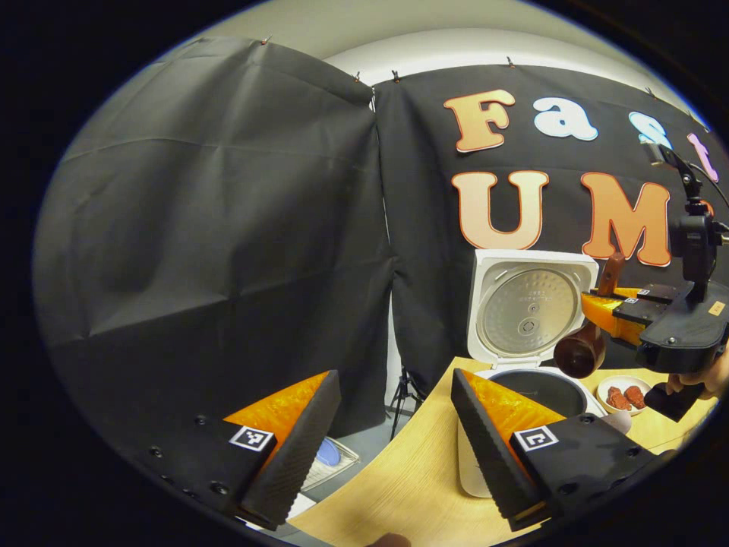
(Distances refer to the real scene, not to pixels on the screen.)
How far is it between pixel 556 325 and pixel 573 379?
0.439 ft

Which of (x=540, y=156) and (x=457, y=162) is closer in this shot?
(x=540, y=156)

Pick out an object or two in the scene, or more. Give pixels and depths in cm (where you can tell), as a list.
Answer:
- white rice cooker (470, 465)
- wooden table (401, 486)
- tripod (405, 387): 111.8 cm
- wooden spoon (580, 354)

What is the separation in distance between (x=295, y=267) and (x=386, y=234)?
1.513ft

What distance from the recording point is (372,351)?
3.217ft

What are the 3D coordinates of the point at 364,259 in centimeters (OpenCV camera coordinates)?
(-0.2, -5.7, 86.9)

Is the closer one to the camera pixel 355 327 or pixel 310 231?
pixel 310 231

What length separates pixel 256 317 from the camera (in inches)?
21.22

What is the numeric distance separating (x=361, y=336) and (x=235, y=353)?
49.3 centimetres

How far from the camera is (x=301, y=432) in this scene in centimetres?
7.8

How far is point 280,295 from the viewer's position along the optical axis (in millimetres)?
596

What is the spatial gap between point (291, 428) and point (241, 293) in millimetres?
494

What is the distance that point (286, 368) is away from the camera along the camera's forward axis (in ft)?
2.023

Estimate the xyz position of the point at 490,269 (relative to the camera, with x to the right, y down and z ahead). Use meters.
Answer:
(0.201, -0.008, 0.352)

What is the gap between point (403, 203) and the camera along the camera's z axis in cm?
91.8

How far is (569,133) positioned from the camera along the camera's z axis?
0.448m

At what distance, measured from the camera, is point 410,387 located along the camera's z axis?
1131 mm

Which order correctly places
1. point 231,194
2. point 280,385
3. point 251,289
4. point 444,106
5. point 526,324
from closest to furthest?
point 526,324 < point 231,194 < point 251,289 < point 280,385 < point 444,106
